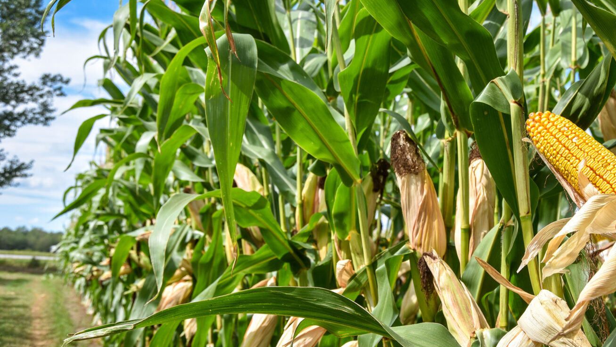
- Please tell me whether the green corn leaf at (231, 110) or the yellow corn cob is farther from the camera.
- The green corn leaf
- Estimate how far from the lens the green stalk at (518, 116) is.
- 839 millimetres
